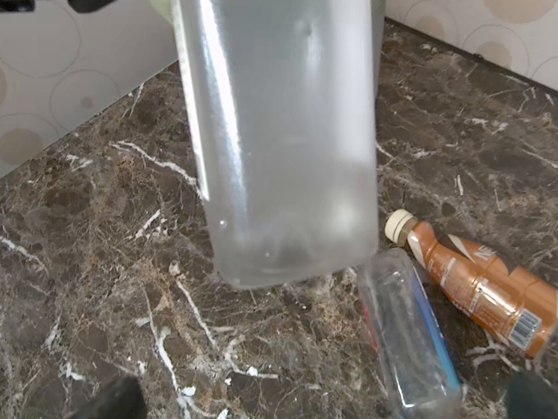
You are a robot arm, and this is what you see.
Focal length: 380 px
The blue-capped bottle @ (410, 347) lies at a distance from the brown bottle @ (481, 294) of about 0.073 metres.
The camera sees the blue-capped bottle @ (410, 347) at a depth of 0.285 metres.
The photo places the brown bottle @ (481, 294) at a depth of 0.295 metres.
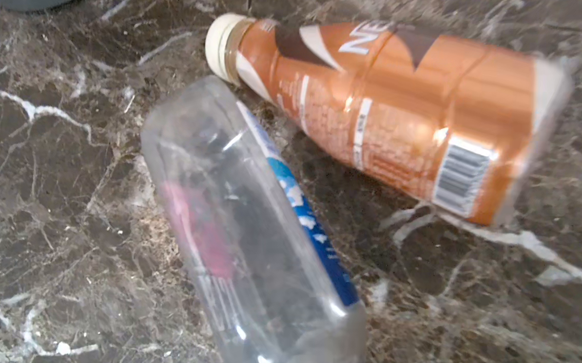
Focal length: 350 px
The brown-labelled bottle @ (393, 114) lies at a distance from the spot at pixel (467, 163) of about 0.029 metres.
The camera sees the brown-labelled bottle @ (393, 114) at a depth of 0.123 metres.
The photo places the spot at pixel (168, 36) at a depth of 0.241 metres.
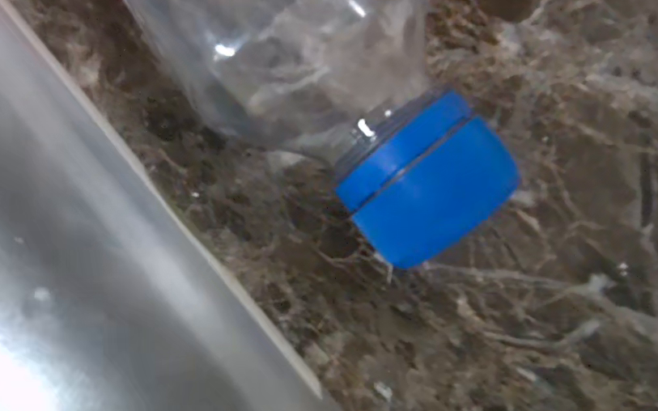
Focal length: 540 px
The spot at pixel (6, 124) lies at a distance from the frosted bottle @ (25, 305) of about 0.032 metres.
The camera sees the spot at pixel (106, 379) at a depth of 0.086 metres.
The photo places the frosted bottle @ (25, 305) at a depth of 0.085 metres.
